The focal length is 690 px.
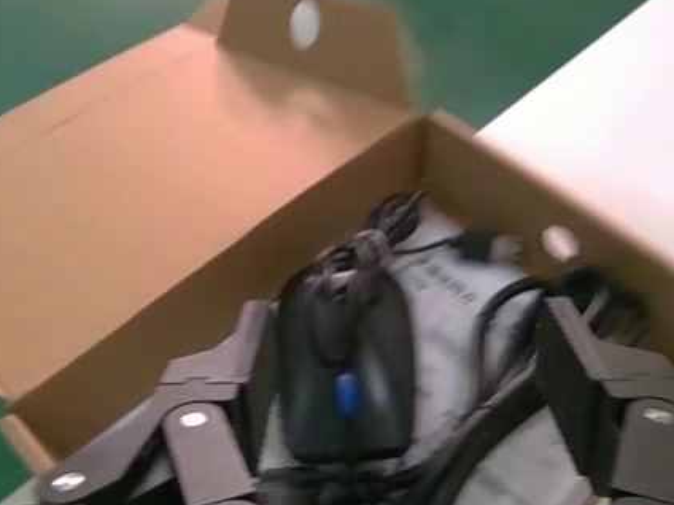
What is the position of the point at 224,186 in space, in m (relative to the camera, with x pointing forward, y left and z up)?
(0.324, 0.051, 0.030)

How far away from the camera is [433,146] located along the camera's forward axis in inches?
13.45

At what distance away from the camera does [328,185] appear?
1.061ft

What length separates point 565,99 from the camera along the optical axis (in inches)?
17.65

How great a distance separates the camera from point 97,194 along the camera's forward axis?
0.326 metres

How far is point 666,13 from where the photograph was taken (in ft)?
1.682

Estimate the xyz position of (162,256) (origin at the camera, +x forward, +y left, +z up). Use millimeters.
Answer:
(300, 74, -2)

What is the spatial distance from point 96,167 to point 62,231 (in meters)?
0.042

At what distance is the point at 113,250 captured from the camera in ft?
0.997

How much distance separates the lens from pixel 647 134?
424mm

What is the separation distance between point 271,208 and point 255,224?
1.1 centimetres

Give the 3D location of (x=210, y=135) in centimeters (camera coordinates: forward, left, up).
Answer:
(34.9, 6.2, 5.7)

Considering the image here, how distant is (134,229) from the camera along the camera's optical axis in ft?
1.021

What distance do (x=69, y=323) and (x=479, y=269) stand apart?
0.607 ft

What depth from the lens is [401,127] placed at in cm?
33.5
